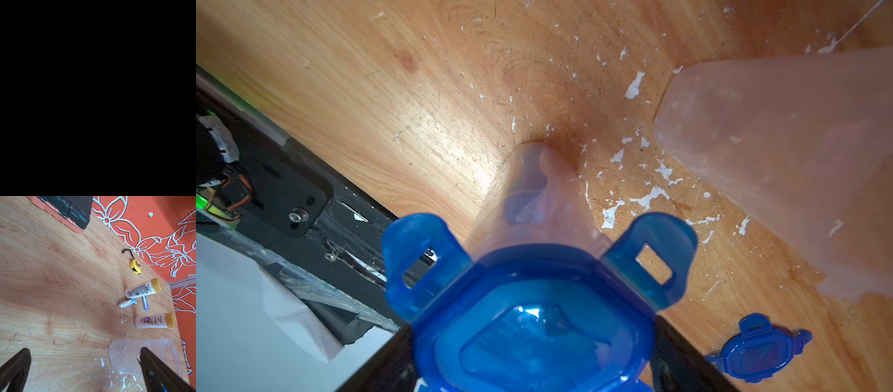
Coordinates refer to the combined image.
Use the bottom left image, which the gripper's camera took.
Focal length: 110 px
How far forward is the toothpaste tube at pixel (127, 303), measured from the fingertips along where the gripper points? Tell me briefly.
Roughly 26.1 centimetres ahead of the tips.

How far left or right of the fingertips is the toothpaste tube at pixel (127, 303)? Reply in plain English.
14.8 centimetres to the right to line up with the toothpaste tube at pixel (127, 303).

